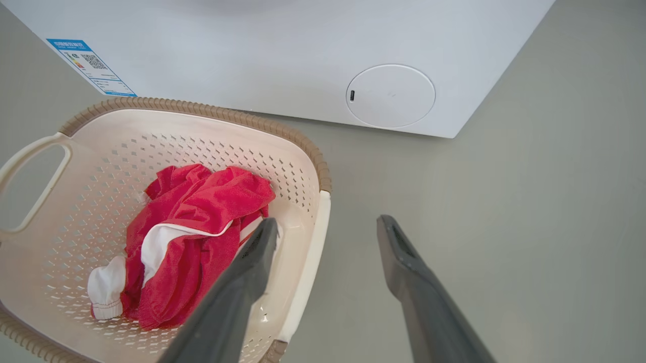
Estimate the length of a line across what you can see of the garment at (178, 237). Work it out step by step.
Actual size ≈ 20.2 cm
Edge pixels: (117, 315), (234, 167)
Apparent size = √((234 - 117)² + (315 - 167)²) = 189 px
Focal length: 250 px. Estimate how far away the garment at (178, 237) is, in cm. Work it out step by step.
Depth = focal length · actual size / apparent size = 250 · 20.2 / 189 = 26.7 cm
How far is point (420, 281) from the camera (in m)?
0.07
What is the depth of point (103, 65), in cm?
33.2
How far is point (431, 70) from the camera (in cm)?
24.2
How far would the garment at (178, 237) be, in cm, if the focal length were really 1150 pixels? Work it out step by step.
Depth = focal length · actual size / apparent size = 1150 · 20.2 / 189 = 122.9 cm
